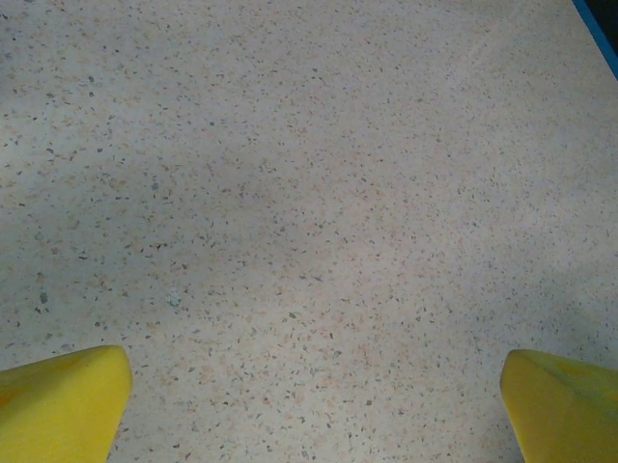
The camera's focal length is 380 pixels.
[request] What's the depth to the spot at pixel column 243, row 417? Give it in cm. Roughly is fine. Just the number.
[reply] 21
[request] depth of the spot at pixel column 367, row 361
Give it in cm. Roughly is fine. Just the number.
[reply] 25
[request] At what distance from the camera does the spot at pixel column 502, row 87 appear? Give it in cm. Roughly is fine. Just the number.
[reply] 42
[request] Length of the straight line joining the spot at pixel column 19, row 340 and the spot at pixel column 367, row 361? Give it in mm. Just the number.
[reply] 195
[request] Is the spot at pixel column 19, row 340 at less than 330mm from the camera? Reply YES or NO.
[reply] YES
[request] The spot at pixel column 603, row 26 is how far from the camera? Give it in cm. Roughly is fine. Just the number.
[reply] 60
